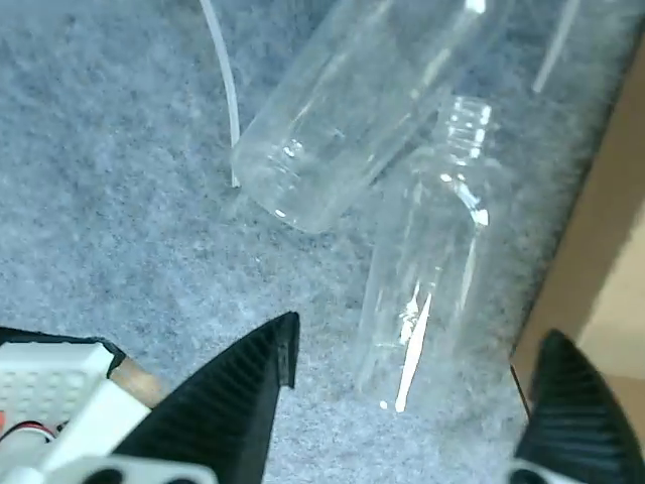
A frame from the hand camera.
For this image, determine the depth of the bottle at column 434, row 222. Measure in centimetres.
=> 17.8 centimetres.
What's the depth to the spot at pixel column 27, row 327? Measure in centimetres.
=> About 20.5 centimetres.
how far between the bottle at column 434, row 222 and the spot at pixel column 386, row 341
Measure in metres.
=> Around 0.059 metres, point to point.
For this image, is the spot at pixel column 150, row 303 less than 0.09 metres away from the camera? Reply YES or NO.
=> NO.
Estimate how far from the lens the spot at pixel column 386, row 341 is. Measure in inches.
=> Its depth is about 7.9 inches.
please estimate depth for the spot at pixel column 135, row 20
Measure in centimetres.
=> It's 15.3 centimetres away.
